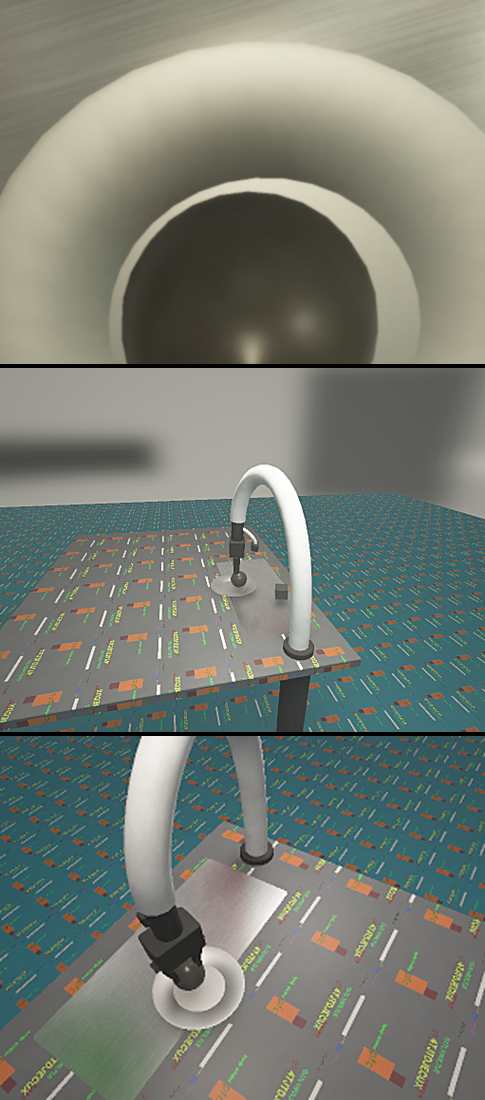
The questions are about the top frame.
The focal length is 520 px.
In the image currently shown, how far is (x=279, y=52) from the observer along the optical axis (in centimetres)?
14.9

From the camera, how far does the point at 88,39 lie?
0.164 metres

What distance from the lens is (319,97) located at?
6.03 inches

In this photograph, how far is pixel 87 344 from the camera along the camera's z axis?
0.173m

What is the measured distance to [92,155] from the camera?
0.157m

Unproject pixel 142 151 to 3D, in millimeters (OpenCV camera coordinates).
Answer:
(-30, -9, 158)

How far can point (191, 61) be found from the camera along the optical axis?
150 millimetres

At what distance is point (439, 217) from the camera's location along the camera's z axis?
0.161 m

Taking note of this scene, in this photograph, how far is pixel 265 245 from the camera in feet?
0.369

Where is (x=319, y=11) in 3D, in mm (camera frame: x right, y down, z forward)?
(24, -52, 162)

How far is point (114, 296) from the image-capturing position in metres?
0.173
